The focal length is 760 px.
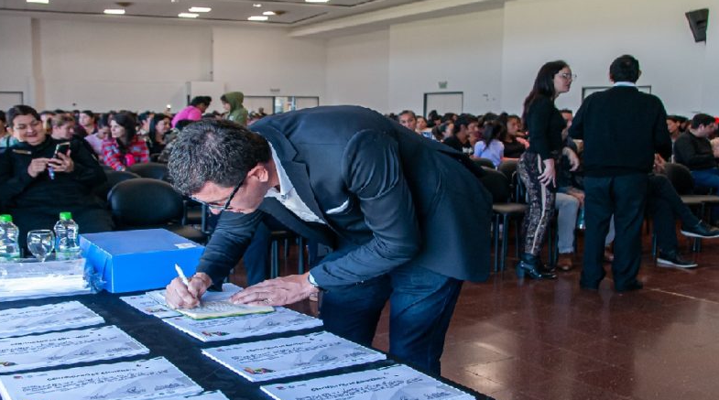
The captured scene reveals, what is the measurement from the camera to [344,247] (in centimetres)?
204

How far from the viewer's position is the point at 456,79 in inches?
694

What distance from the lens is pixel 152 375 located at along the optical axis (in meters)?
1.41

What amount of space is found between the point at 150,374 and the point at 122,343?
0.75ft

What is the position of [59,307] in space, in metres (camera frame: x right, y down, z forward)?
(-0.77, 0.28, 1.91)

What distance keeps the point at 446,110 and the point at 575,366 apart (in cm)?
1481

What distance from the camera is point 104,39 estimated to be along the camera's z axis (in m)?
20.3

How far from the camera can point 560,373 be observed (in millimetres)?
3513

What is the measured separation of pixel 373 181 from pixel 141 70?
67.3ft

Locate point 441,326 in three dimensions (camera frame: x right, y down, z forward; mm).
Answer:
(214, 334, 2034)

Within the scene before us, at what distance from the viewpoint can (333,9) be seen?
59.6 ft

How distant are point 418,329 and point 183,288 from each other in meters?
0.62

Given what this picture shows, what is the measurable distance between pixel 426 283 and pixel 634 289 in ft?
12.1

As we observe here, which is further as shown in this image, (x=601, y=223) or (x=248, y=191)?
(x=601, y=223)

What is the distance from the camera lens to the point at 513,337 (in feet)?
13.4

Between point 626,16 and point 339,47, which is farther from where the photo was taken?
point 339,47

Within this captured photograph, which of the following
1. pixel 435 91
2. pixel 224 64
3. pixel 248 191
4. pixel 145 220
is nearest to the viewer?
pixel 248 191

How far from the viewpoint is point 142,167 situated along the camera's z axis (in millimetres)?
5497

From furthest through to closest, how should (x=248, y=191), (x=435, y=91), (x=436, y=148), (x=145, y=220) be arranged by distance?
(x=435, y=91), (x=145, y=220), (x=436, y=148), (x=248, y=191)

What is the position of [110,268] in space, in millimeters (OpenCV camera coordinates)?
(-704, 194, 2106)

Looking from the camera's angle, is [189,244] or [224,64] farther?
[224,64]

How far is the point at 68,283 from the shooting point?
2093 millimetres

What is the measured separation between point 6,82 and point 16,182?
17000 millimetres
